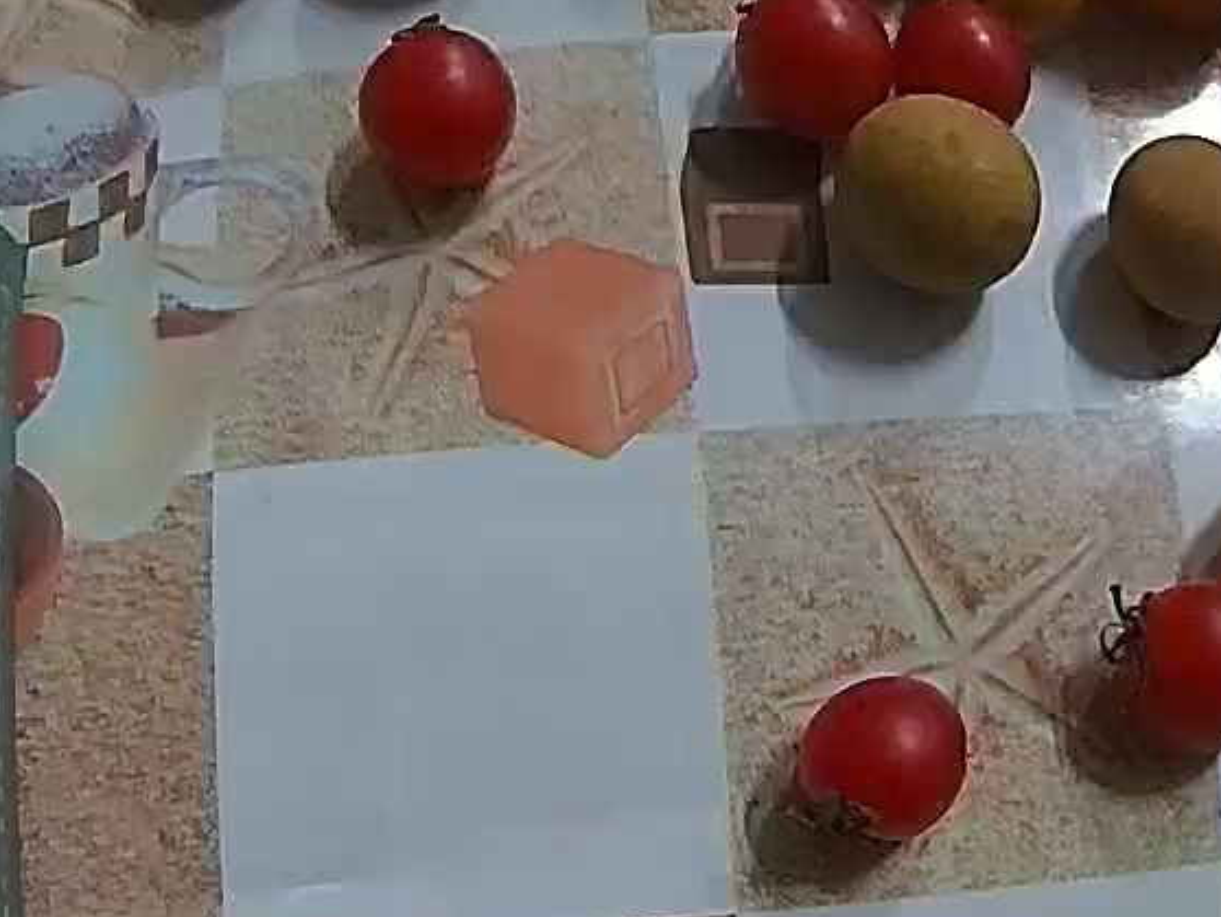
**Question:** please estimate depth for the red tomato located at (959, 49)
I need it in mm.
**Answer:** 167 mm.

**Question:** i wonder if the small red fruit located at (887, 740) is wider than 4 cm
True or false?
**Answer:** False

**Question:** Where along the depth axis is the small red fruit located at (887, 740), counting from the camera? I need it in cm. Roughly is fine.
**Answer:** About 15 cm from the camera.

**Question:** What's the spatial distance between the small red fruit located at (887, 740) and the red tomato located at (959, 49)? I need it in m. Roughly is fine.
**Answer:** I'd say 0.09 m.

